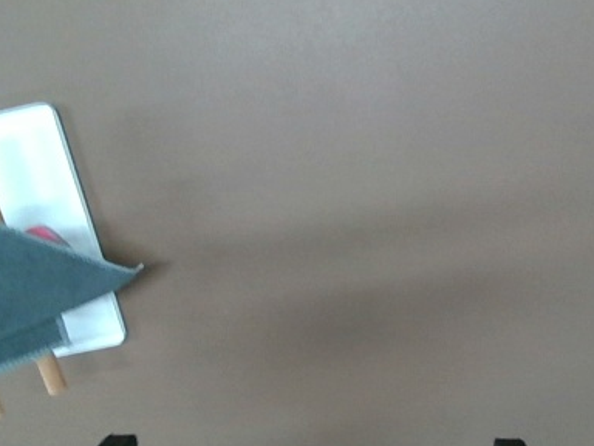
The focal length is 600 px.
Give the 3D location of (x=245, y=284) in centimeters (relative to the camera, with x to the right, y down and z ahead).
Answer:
(-4.9, 6.0, 59.3)

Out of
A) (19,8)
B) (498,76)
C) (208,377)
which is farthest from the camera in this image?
(208,377)

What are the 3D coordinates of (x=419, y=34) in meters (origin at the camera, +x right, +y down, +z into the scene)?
(0.109, -0.166, 0.522)

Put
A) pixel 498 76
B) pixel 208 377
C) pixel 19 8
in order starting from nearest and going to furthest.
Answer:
pixel 498 76
pixel 19 8
pixel 208 377

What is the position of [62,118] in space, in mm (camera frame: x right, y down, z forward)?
(-214, -96, 575)

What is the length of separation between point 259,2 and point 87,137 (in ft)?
0.66

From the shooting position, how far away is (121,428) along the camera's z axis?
0.65 m

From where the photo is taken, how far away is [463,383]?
1.944ft

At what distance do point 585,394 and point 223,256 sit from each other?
0.39m

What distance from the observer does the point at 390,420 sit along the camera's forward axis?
611mm

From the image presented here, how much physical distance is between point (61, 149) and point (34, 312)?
0.507 feet

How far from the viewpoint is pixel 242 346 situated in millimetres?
608

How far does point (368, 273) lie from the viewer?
22.71 inches

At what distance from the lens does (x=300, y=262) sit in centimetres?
58.2

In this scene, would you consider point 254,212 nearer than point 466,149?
No

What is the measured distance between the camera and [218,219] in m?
0.58

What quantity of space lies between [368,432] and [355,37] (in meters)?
0.39

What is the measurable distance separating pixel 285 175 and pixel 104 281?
0.617 feet

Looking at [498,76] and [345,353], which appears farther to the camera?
[345,353]

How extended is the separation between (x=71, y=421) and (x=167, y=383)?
114 mm

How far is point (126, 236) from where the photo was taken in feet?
1.95

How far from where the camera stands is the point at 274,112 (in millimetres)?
552

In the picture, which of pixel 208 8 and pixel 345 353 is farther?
pixel 345 353
